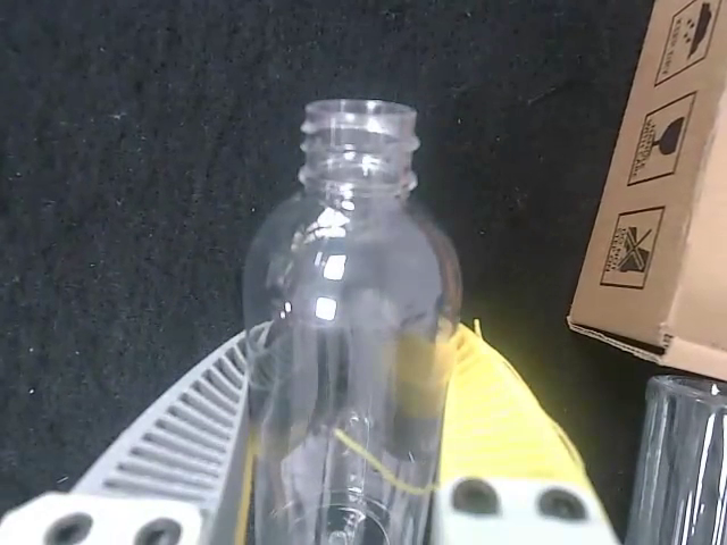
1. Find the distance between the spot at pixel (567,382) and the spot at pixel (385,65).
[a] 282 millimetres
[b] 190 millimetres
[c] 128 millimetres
c
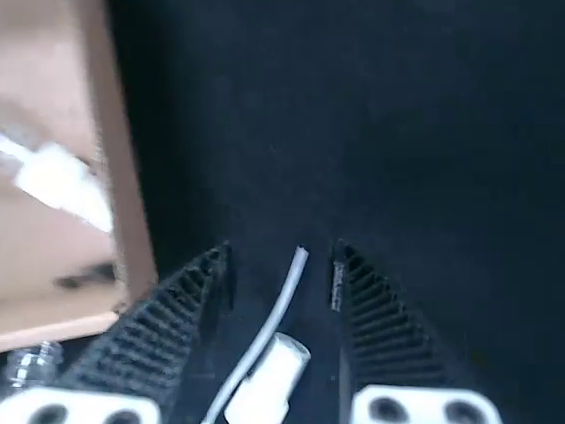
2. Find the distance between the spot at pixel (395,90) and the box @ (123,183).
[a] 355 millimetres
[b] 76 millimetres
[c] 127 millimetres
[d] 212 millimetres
c
